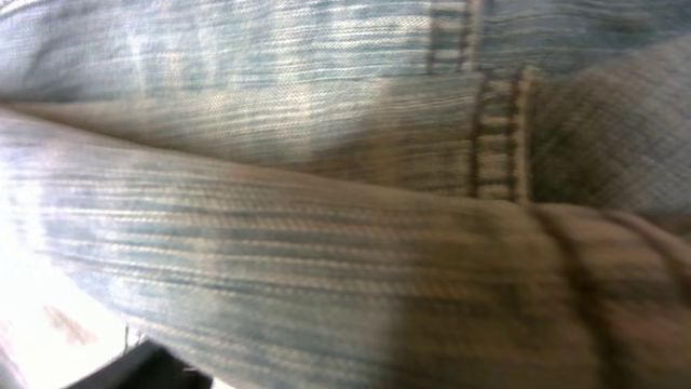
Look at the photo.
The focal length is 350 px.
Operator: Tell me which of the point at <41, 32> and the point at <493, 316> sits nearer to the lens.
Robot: the point at <493, 316>
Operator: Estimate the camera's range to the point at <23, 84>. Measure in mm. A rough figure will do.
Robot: 146 millimeters
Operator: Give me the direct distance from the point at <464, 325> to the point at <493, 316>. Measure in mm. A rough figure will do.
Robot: 6 millimeters
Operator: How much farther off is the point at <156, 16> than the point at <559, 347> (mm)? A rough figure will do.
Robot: 63 millimeters
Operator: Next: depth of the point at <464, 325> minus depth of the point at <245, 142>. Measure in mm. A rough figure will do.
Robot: -62 millimeters
